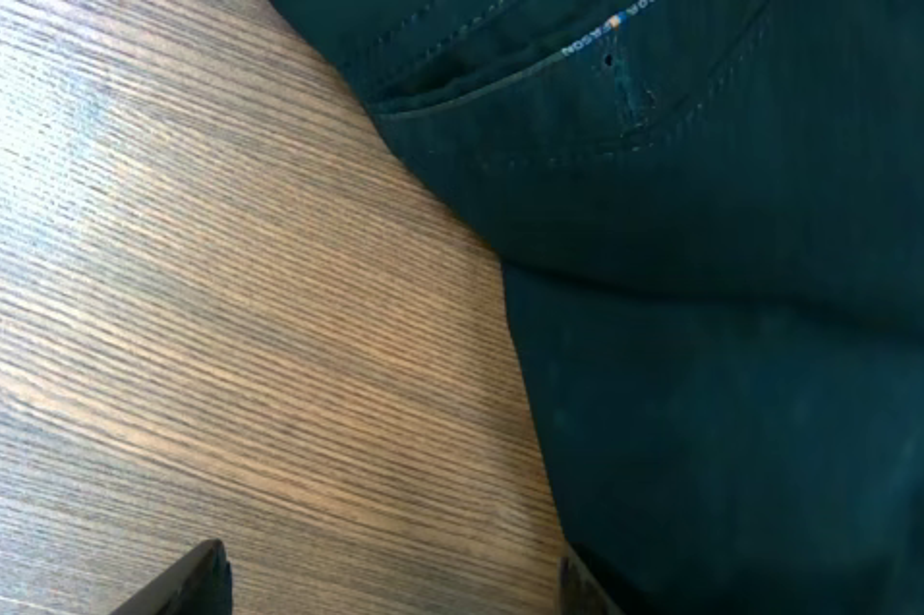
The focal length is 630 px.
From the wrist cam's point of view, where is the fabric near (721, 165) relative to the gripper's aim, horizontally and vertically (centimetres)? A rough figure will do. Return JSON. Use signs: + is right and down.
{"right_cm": 7, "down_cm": -5}

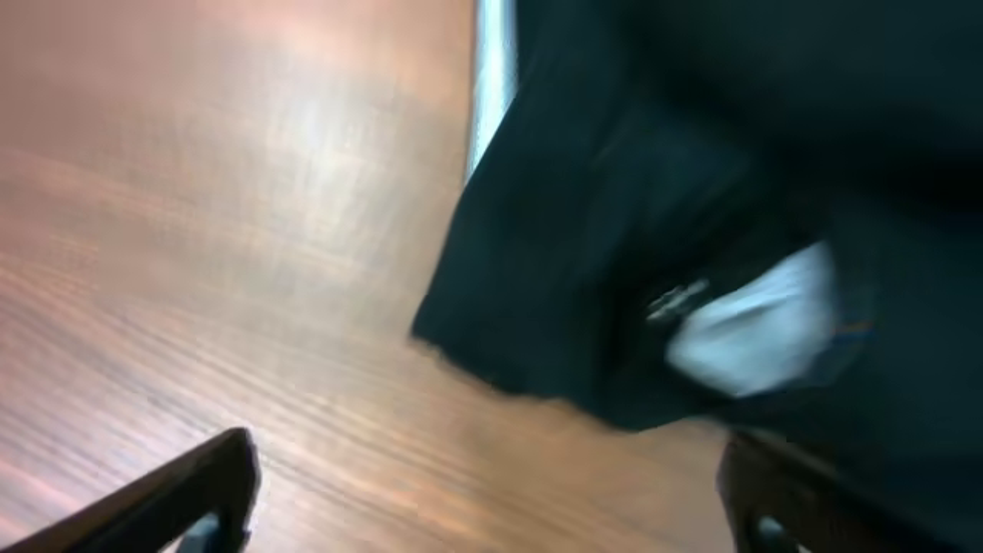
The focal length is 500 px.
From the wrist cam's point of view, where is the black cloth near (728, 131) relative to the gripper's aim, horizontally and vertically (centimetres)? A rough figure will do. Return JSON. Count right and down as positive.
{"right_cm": 9, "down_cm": -4}

